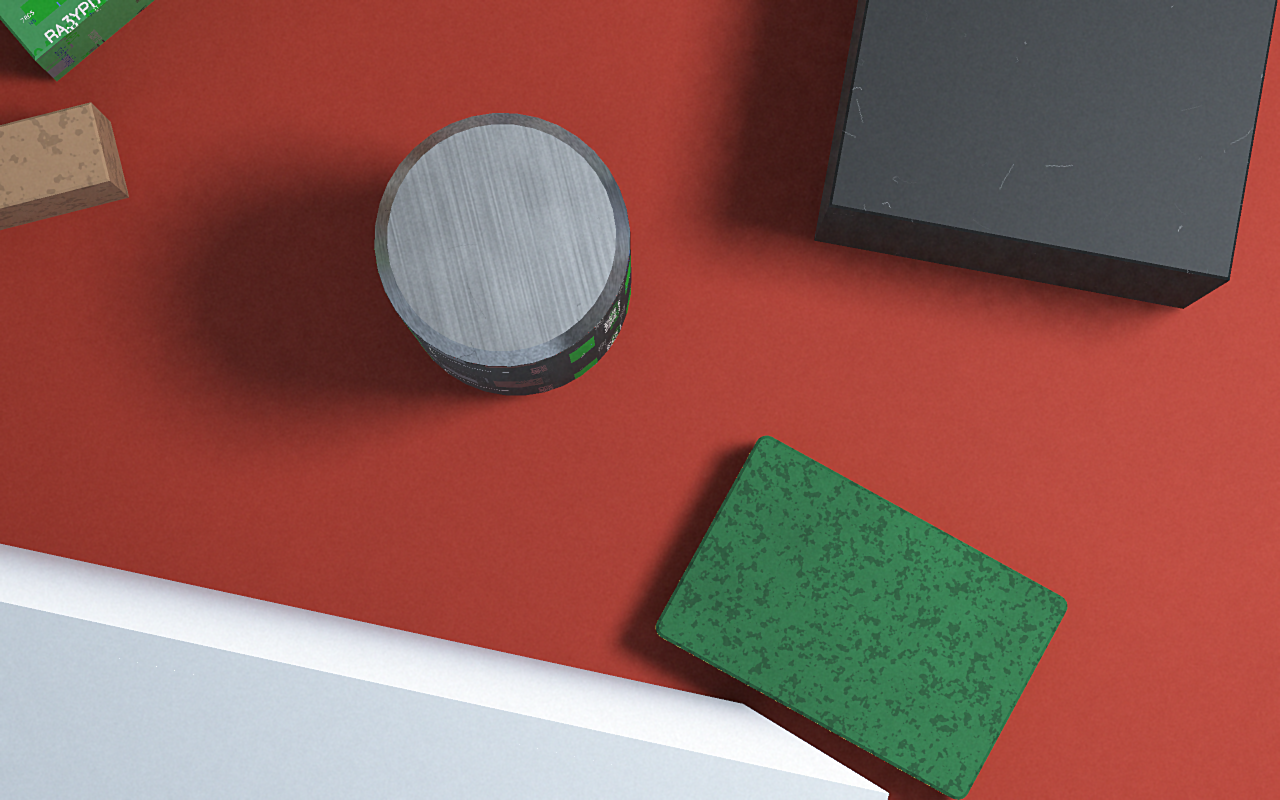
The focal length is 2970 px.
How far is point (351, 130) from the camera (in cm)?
97.0
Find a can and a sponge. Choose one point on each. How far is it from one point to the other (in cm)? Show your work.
Can: at (506, 252), depth ≈ 85.6 cm
Sponge: at (861, 617), depth ≈ 93.3 cm
Difference in the image plane ≈ 15.5 cm
Depth difference = 93.3 − 85.6 = 7.7 cm
Distance = √(difference in the image plane² + depth difference²) = √(15.5² + 7.7²) = 17.3 cm
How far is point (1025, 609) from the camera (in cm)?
93.3
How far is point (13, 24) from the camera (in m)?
0.936
